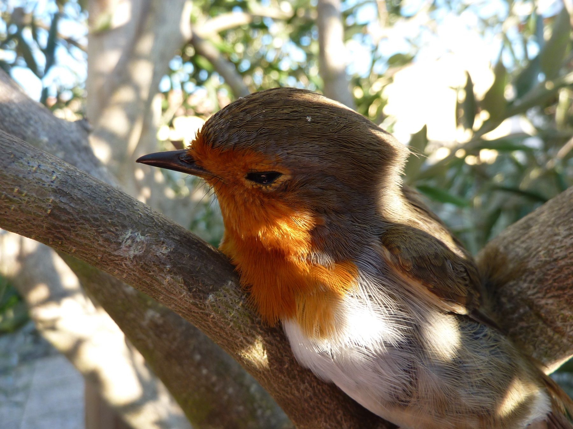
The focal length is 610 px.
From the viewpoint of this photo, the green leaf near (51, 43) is 48 centimetres away.
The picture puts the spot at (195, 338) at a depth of 36 centimetres.
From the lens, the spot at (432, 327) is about 29 centimetres away.
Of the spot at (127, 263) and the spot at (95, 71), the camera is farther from the spot at (95, 71).
